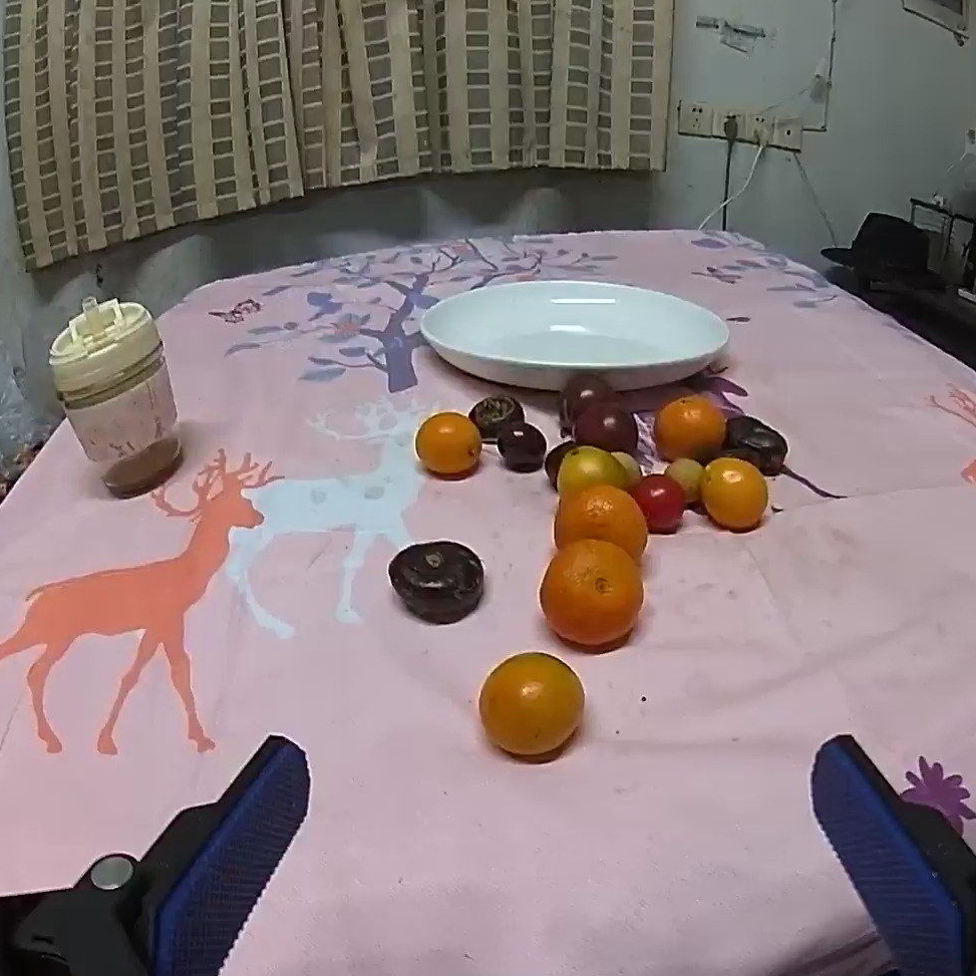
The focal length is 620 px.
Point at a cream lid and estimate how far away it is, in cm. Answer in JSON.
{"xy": [106, 339], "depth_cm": 28.7}
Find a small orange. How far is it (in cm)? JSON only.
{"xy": [592, 593], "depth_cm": 24.6}
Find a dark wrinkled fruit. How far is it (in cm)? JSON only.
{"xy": [435, 579], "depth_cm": 26.6}
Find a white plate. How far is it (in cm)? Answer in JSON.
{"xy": [514, 335], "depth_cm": 52.5}
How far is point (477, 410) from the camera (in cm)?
39.2
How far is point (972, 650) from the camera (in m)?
0.242
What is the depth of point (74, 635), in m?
0.252
